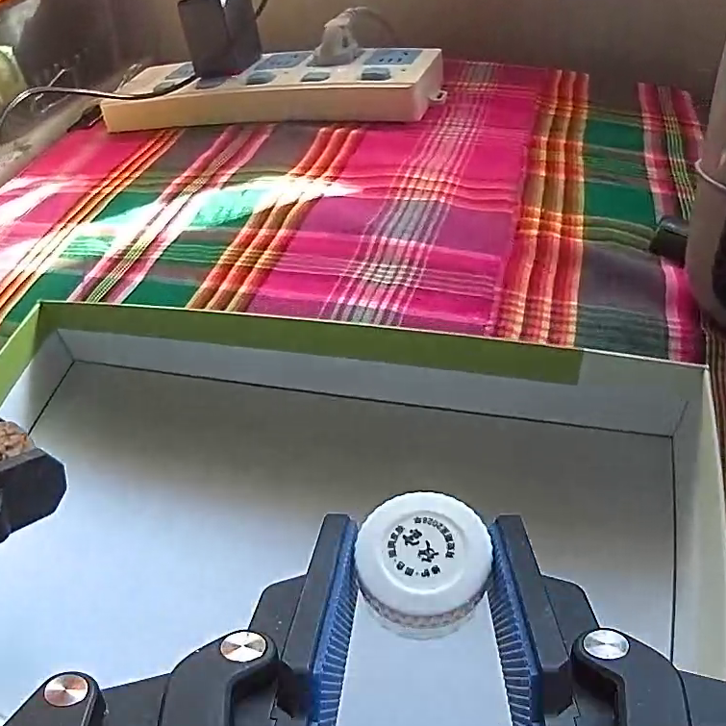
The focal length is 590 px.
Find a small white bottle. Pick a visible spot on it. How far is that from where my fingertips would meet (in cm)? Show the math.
Where the fingertips would meet: at (420, 548), depth ≈ 12.9 cm
Small white bottle: at (422, 567), depth ≈ 10.8 cm
Ahead = object depth - fingertip depth = 10.8 - 12.9 = -2.1 cm
Right of the fingertips ≈ 0.0 cm
Down from the fingertips ≈ -0.2 cm
Total distance = √(ahead² + right² + down²) = √((-2.1)² + 0.0² + (-0.2)²) = 2.1 cm
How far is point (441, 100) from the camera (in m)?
0.352
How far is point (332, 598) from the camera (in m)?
0.093
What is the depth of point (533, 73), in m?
0.382
